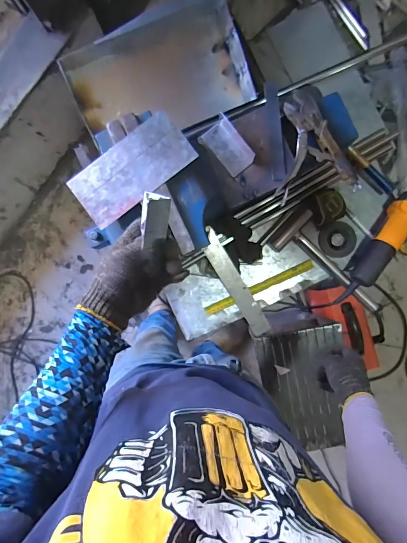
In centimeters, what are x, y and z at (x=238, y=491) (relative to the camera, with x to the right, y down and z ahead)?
(2.8, 17.9, 27.1)

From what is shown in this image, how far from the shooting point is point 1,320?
135.0 centimetres

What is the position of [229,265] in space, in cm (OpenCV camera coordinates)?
(6.1, -1.5, 78.8)

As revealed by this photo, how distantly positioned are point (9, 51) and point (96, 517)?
119.9 centimetres

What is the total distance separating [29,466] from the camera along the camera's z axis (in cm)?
31.8

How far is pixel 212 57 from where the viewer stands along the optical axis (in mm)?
762

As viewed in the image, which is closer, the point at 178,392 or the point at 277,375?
the point at 178,392

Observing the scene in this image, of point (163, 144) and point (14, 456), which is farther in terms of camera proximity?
point (163, 144)

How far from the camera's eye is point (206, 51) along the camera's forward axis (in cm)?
76.0

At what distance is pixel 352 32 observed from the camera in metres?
1.30

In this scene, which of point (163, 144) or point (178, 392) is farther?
point (163, 144)

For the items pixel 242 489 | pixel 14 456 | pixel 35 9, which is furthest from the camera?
pixel 35 9

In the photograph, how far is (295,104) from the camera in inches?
25.06

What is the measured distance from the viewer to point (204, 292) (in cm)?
82.0

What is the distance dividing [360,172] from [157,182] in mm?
514

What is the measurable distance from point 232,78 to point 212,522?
829 millimetres

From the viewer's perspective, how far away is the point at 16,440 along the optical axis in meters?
0.33

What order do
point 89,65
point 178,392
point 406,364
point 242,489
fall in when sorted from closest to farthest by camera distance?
point 242,489, point 178,392, point 89,65, point 406,364

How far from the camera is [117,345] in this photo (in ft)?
1.38

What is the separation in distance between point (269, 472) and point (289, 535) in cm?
6.0

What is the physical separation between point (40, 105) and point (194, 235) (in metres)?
0.85

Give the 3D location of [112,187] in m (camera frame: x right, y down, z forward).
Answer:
(-0.153, -0.142, 0.561)

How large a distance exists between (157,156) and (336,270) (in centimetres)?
50.0
